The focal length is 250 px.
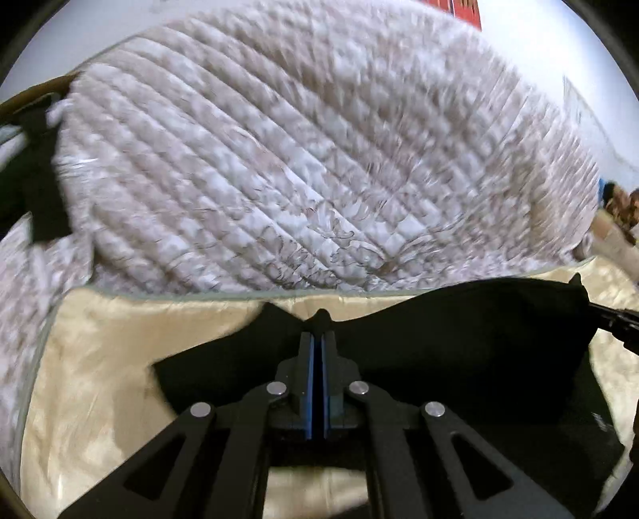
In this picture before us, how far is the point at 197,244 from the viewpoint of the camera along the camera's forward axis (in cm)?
29.6

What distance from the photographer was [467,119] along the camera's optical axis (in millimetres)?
241

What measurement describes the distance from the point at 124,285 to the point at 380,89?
44.4cm

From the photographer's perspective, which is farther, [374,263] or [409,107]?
[374,263]

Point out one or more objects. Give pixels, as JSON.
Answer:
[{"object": "cream satin sheet", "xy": [104, 360]}]

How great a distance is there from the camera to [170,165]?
25.4 centimetres

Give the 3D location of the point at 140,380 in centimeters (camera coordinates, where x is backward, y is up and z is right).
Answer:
(-18.9, -11.1, -18.3)

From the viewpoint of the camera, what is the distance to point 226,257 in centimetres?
31.1

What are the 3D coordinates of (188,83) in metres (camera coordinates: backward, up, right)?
(-0.219, 0.253, -0.169)

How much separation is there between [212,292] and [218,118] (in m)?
0.231

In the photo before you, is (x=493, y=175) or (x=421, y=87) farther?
(x=493, y=175)

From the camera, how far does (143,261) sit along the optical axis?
0.933 feet

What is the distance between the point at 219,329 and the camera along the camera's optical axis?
26.8cm

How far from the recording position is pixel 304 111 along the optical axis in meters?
0.264

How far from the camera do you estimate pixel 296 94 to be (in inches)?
9.84

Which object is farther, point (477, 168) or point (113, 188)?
point (477, 168)

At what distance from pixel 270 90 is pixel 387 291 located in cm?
32.0

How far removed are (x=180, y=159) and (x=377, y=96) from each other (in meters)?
0.264
